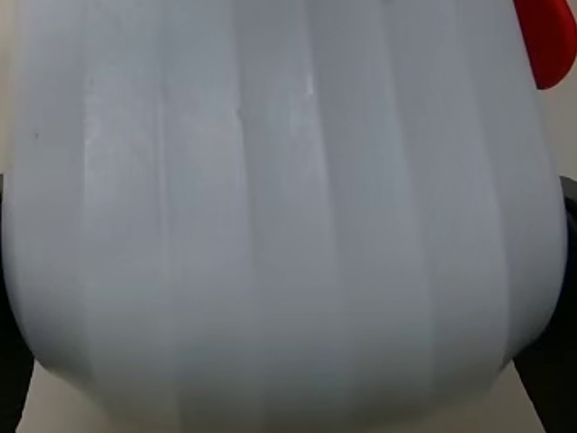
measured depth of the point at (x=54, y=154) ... 66 mm
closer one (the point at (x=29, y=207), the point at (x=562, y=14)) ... The point at (x=29, y=207)
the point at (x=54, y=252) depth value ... 63 mm
